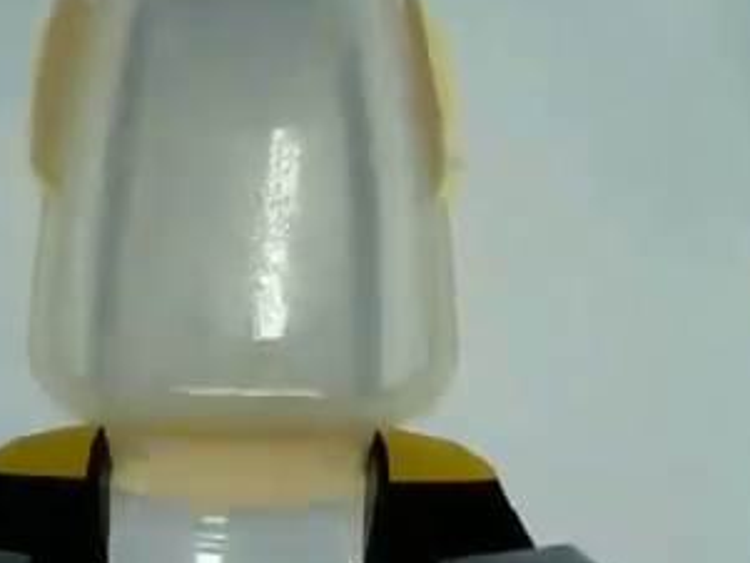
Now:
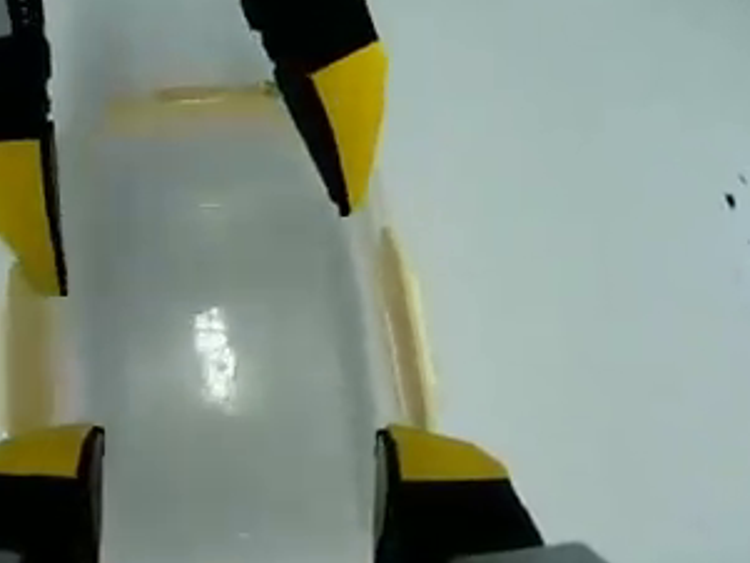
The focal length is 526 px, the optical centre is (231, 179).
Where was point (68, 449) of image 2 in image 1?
on the gripper
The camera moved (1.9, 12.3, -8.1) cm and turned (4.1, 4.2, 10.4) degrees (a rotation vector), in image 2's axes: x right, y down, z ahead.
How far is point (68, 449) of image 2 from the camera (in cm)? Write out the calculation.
Same point in image 1: it moves with the camera, so can't triangulate
Estimated depth ~ 9.0 cm
